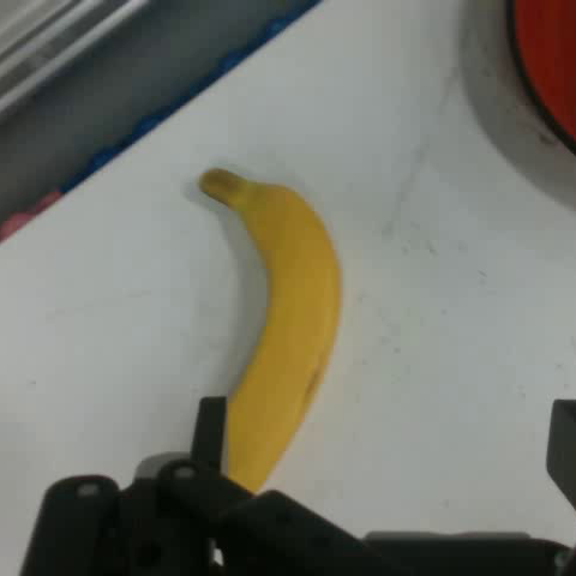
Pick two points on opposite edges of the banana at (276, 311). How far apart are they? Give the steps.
Physical span: about 14.4 cm
Opposite edges: (266, 182), (287, 447)
Span in pixels = sqrt((287 - 266)^2 + (447 - 182)^2) = 266 px
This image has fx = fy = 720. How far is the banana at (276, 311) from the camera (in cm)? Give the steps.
Depth = focal length * physical span / span in pixels = 720 * 14.4 / 266 = 39.0 cm
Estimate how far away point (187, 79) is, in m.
0.497
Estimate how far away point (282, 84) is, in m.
0.433
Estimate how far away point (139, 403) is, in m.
0.402
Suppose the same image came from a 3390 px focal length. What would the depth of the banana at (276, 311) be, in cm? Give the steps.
Depth = focal length * physical span / span in pixels = 3390 * 14.4 / 266 = 183.5 cm
